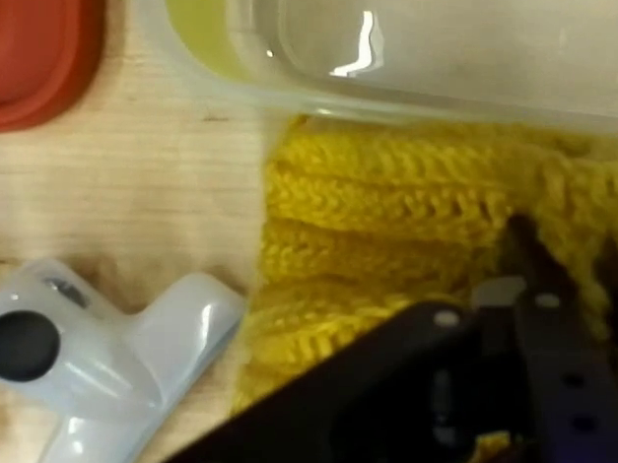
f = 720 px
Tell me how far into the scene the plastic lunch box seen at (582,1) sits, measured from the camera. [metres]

0.233

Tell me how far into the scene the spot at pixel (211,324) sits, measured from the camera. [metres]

0.251

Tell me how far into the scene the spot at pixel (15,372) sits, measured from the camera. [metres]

0.235

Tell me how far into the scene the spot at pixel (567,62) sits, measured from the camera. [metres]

0.235

